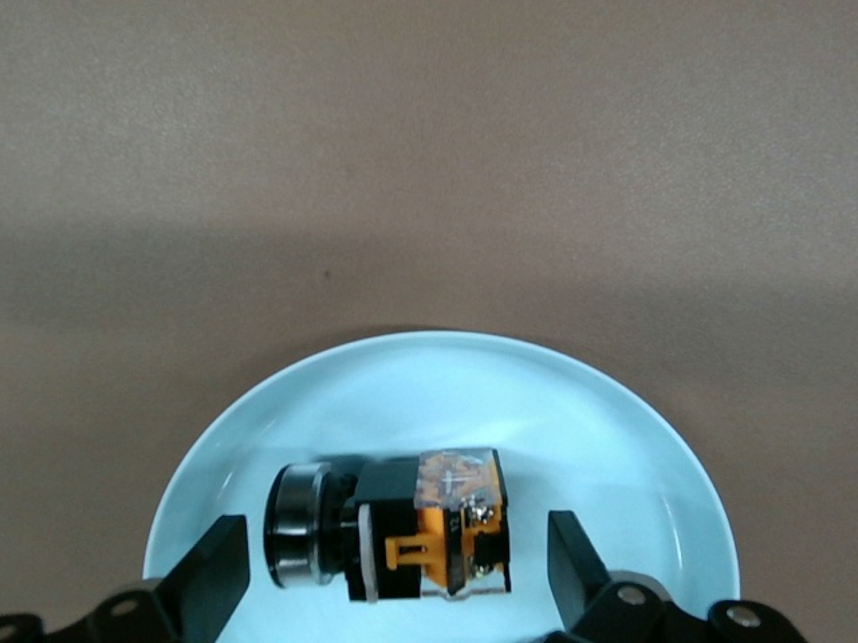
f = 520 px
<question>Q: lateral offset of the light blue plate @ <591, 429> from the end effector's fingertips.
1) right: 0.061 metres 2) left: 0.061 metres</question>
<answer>1) right: 0.061 metres</answer>
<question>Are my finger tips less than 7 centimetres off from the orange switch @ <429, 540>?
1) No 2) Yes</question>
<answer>2) Yes</answer>
